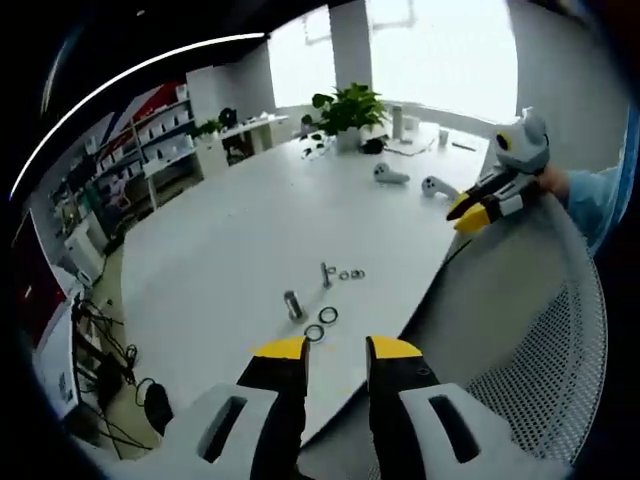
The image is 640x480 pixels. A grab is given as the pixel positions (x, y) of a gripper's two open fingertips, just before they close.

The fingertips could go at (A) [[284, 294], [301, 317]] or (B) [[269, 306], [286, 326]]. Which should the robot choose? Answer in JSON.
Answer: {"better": "A", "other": "misses"}

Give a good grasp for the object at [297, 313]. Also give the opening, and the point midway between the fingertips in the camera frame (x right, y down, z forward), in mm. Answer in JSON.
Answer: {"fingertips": [[285, 316], [301, 294]], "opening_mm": 48, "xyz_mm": [-65, 100, 332]}

